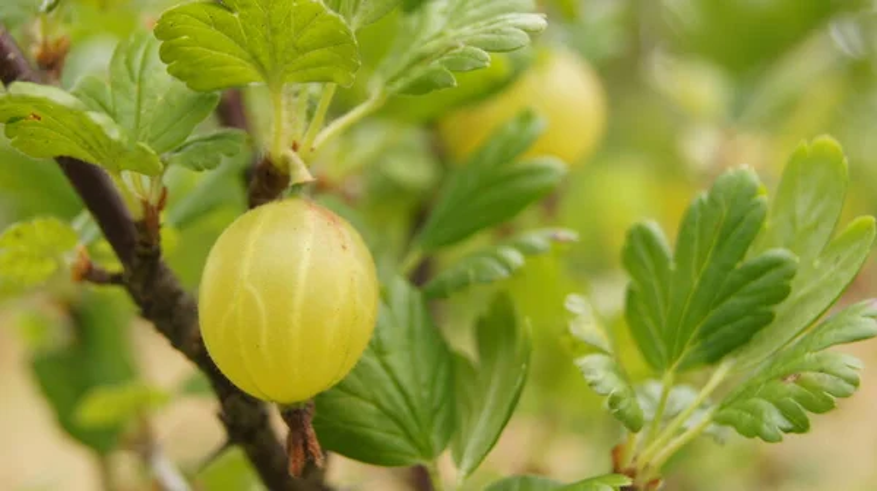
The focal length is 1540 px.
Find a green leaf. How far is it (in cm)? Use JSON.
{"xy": [811, 243], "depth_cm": 16.6}
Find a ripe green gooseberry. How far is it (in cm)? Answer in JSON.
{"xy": [288, 300], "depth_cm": 14.6}
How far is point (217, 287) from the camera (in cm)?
14.8
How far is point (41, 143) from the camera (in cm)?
14.9
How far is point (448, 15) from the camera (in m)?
0.162
